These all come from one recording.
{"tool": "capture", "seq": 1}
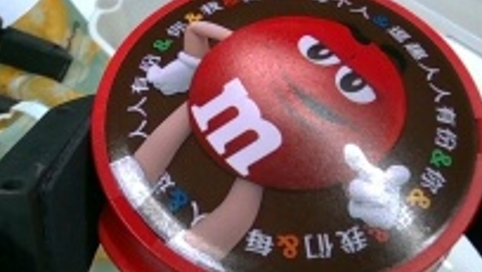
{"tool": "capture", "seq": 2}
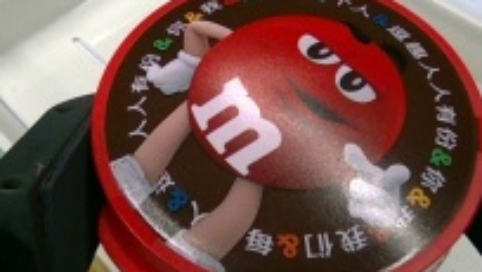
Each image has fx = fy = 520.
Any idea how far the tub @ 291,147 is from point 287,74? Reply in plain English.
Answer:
Point 287,74 lies at a distance from the tub @ 291,147 of about 1.5 cm.
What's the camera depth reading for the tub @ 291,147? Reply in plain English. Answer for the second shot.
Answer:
Measured from the camera, the tub @ 291,147 is 8.1 cm away.
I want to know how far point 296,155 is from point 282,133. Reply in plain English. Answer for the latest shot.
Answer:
The actual distance between point 296,155 and point 282,133 is close to 0.4 cm.
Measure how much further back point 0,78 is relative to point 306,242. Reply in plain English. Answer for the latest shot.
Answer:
Taking point 306,242 as the reference, point 0,78 is farther away by 20.8 cm.
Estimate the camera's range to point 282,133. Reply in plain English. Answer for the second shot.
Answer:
The distance between the camera and point 282,133 comes out to 8.2 cm.
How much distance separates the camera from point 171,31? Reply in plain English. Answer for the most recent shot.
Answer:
The distance between the lens and point 171,31 is 9.4 cm.
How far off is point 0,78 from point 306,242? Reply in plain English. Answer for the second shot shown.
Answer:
The actual distance between point 306,242 and point 0,78 is close to 25.6 cm.
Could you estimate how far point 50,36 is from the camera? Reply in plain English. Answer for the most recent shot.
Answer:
From the lens, point 50,36 is about 29.8 cm away.
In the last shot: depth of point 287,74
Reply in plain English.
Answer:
The distance between the lens and point 287,74 is 8.8 cm.
